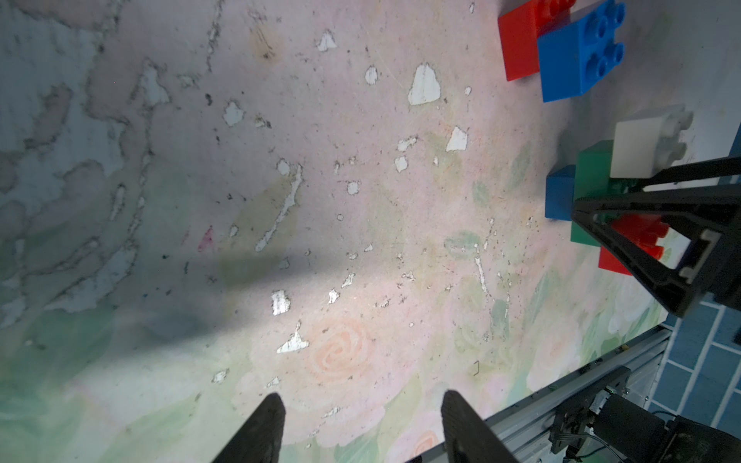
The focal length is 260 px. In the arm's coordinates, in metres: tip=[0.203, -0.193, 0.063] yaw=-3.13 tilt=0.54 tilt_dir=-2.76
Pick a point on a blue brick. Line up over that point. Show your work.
Blue brick: pixel (580, 53)
Going straight down, the gripper lands at: (316, 325)
Offset right in the picture ~ 0.124 m
Offset up in the picture ~ 0.124 m
Picture right, in the arm's axes = (cos(yaw), sin(yaw)) = (cos(-3.13), sin(-3.13)) = (-1.000, -0.012)
Picture up, in the arm's axes = (-sin(yaw), cos(yaw)) = (0.012, -1.000)
Move = offset right * picture right + offset up * picture up = 0.124 * (-1.000, -0.012) + 0.124 * (0.012, -1.000) = (-0.123, -0.125) m
Goal = tip + move = (0.203, -0.193) + (-0.123, -0.125) = (0.080, -0.318) m
Length of the move = sqrt((-0.123)**2 + (-0.125)**2) = 0.175 m
Lined up before moving (within 0.02 m)? 0.175 >= 0.02, so no
